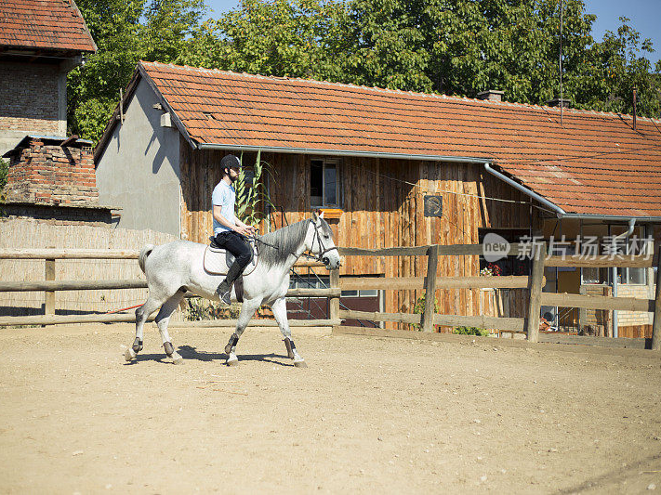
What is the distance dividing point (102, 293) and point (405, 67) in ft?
65.6

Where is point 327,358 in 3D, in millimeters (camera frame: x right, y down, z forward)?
(-40, 1547, 10321)

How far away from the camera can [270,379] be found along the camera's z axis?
8.22m

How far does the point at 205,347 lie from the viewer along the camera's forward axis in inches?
450

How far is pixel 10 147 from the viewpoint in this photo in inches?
925

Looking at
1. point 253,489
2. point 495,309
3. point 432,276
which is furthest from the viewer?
point 495,309

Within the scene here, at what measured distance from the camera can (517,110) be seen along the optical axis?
24225 mm

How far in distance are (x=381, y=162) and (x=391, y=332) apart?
6.93 m

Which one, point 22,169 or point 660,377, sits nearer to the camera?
point 660,377

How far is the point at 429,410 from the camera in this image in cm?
679

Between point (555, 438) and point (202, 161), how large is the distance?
42.2 feet

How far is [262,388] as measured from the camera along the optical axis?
7.63 m

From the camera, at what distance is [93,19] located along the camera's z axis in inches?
1341

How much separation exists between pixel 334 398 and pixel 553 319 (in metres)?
13.8

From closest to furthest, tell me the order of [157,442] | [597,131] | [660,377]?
[157,442]
[660,377]
[597,131]

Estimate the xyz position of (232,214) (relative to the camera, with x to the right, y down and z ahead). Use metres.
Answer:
(-1.23, -0.41, 9.24)

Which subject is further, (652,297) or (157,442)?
(652,297)

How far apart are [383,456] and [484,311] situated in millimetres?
14381

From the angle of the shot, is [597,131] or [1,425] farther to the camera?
[597,131]

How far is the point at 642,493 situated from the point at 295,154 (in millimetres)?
14424

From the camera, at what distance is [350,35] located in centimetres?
3530

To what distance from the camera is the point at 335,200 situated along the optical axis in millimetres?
18865

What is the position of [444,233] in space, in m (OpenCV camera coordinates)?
(2.98, -0.36, 19.28)
